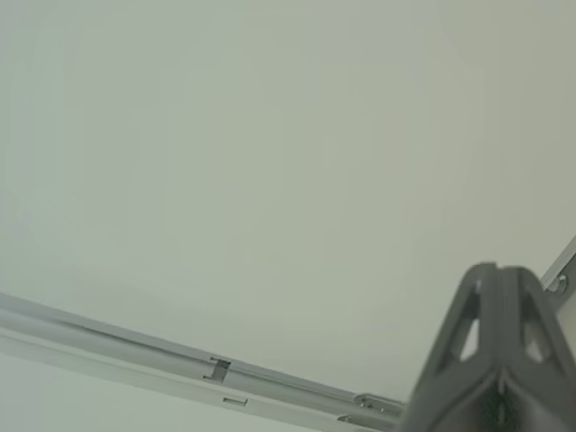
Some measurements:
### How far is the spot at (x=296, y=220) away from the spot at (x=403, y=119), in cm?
~23.0 cm

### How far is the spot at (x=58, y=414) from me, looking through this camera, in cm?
~96.6 cm

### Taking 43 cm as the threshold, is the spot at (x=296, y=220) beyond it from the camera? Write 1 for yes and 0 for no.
1

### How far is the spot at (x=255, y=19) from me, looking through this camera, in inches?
~30.1 in

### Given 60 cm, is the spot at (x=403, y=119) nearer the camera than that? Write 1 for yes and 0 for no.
0

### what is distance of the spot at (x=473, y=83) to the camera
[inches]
~29.3 in

